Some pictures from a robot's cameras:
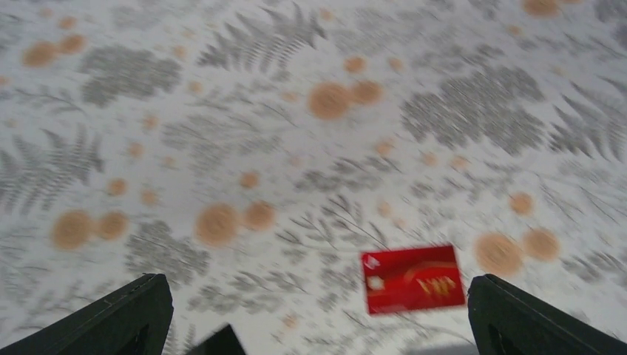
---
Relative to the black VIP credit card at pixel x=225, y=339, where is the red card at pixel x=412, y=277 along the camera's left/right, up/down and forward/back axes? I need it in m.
0.162 m to the right, 0.051 m up and 0.009 m forward
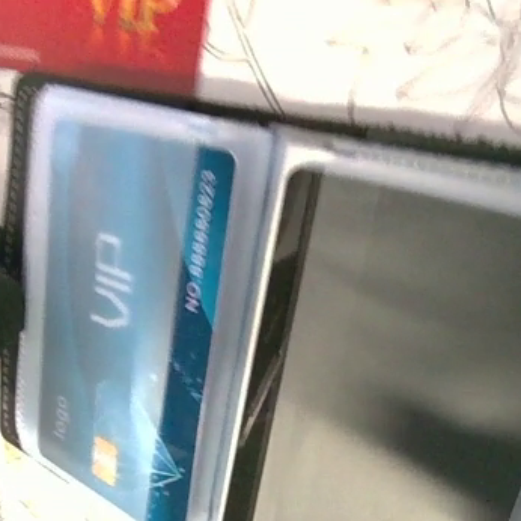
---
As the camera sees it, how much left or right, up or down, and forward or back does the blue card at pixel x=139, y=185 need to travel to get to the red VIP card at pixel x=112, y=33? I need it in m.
0.008 m to the left, 0.038 m up and 0.011 m forward
